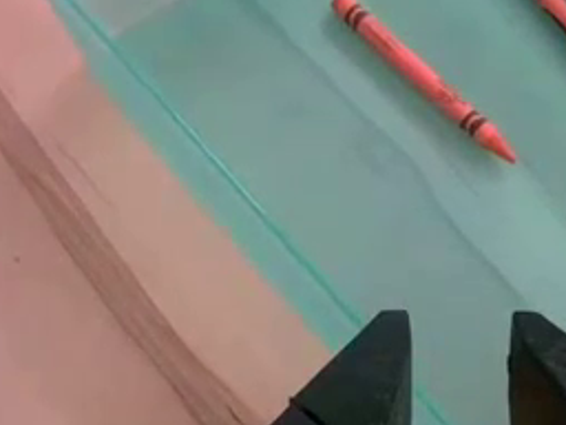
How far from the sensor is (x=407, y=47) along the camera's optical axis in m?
0.278

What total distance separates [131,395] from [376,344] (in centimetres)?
15.1

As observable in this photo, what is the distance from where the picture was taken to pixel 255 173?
25.6 centimetres

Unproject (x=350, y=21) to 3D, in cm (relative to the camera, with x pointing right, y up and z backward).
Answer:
(2.7, 7.2, -27.4)

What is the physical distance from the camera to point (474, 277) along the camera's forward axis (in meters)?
0.244

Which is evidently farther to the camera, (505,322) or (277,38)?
(277,38)

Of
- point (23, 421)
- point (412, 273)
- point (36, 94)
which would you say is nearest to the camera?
point (23, 421)

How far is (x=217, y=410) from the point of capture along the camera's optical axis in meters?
0.225

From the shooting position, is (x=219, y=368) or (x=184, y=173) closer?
(x=219, y=368)

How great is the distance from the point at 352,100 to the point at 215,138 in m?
0.052

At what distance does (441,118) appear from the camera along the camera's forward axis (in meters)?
0.267

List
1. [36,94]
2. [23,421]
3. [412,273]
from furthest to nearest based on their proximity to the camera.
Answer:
[36,94]
[412,273]
[23,421]

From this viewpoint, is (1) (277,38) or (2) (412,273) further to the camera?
(1) (277,38)

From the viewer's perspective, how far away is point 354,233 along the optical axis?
0.248 meters

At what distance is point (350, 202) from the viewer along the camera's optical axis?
253 mm

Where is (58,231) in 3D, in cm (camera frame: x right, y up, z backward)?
(-7.0, -0.6, -24.5)

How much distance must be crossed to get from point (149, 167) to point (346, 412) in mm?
193

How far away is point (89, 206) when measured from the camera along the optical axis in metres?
0.248

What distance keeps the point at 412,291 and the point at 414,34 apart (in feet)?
0.345

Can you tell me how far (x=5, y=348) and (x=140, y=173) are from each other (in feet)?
0.224

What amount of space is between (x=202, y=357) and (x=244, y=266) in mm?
32

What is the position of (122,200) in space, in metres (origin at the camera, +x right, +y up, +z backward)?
(-0.051, 0.004, -0.250)

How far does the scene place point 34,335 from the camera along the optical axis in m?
0.232
